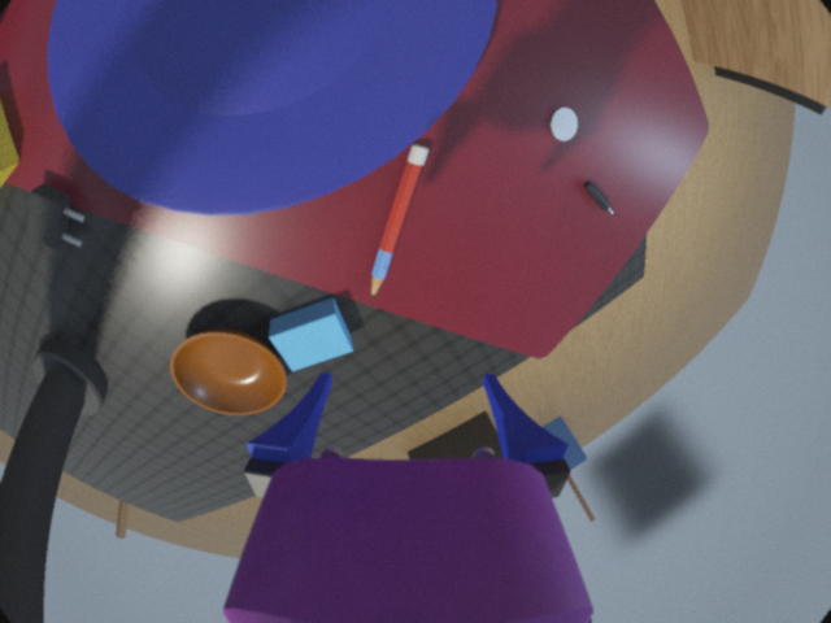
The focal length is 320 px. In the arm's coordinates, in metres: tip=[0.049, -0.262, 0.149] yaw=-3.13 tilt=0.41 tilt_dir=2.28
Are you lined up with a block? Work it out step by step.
Block: pixel (310, 335)
Going straight down, the gripper lands at: (362, 248)
Error right in the picture ≈ -0.045 m
Error up in the picture ≈ -0.050 m
Picture right, in the arm's axes = (cos(yaw), sin(yaw)) = (cos(-3.13), sin(-3.13)) = (-1.000, -0.012)
Picture up, in the arm's axes = (-sin(yaw), cos(yaw)) = (0.012, -1.000)
Move = error right × picture right + error up × picture up = -0.045 × (-1.000, -0.012) + (-0.050) × (0.012, -1.000) = (0.044, 0.051) m
Goal = tip + move = (0.049, -0.262) + (0.044, 0.051) = (0.093, -0.211) m
Length of the move = √(0.044² + 0.051²) = 0.067 m
Lined up (within 0.02 m)? 0.067 ≥ 0.02, so no
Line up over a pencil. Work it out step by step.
Pencil: pixel (397, 214)
Going straight down, the gripper lands at: (362, 248)
Error right in the picture ≈ 0.022 m
Error up in the picture ≈ 0.026 m
Picture right, in the arm's axes = (cos(yaw), sin(yaw)) = (cos(-3.13), sin(-3.13)) = (-1.000, -0.012)
Picture up, in the arm's axes = (-sin(yaw), cos(yaw)) = (0.012, -1.000)
Move = error right × picture right + error up × picture up = 0.022 × (-1.000, -0.012) + 0.026 × (0.012, -1.000) = (-0.022, -0.026) m
Goal = tip + move = (0.049, -0.262) + (-0.022, -0.026) = (0.027, -0.288) m
Length of the move = √((-0.022)² + (-0.026)²) = 0.034 m
Lined up already (within 0.02 m)? 0.034 ≥ 0.02, so no
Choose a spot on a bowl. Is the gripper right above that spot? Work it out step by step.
Bowl: pixel (227, 373)
Going straight down, the gripper lands at: (362, 248)
Error right in the picture ≈ -0.128 m
Error up in the picture ≈ -0.091 m
Picture right, in the arm's axes = (cos(yaw), sin(yaw)) = (cos(-3.13), sin(-3.13)) = (-1.000, -0.012)
Picture up, in the arm's axes = (-sin(yaw), cos(yaw)) = (0.012, -1.000)
Move = error right × picture right + error up × picture up = -0.128 × (-1.000, -0.012) + (-0.091) × (0.012, -1.000) = (0.127, 0.093) m
Goal = tip + move = (0.049, -0.262) + (0.127, 0.093) = (0.176, -0.169) m
Length of the move = √(0.127² + 0.093²) = 0.157 m
Lined up (within 0.02 m)? 0.157 ≥ 0.02, so no
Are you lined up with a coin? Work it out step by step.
Coin: pixel (564, 123)
Going straight down, the gripper lands at: (362, 248)
Error right in the picture ≈ 0.146 m
Error up in the picture ≈ 0.090 m
Picture right, in the arm's axes = (cos(yaw), sin(yaw)) = (cos(-3.13), sin(-3.13)) = (-1.000, -0.012)
Picture up, in the arm's axes = (-sin(yaw), cos(yaw)) = (0.012, -1.000)
Move = error right × picture right + error up × picture up = 0.146 × (-1.000, -0.012) + 0.090 × (0.012, -1.000) = (-0.145, -0.092) m
Goal = tip + move = (0.049, -0.262) + (-0.145, -0.092) = (-0.096, -0.354) m
Length of the move = √((-0.145)² + (-0.092)²) = 0.172 m
Lined up (within 0.02 m)? 0.172 ≥ 0.02, so no
